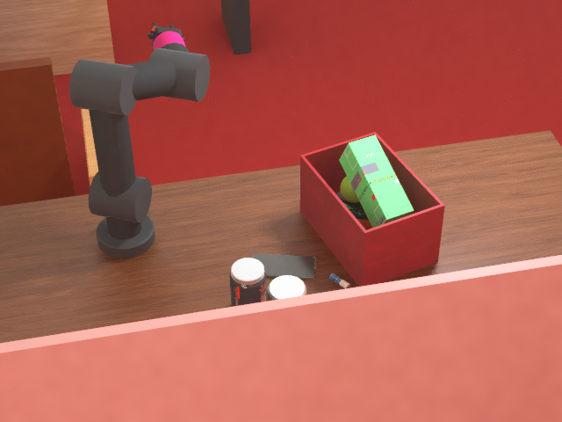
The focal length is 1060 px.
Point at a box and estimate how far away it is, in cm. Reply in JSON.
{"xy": [375, 181], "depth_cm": 229.9}
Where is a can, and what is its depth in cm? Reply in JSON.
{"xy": [285, 287], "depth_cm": 230.6}
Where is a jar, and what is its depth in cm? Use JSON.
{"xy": [248, 282], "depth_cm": 220.5}
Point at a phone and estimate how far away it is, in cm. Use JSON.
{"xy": [287, 265], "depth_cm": 239.7}
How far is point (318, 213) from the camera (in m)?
2.447
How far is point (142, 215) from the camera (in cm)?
239.6
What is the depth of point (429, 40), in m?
4.555
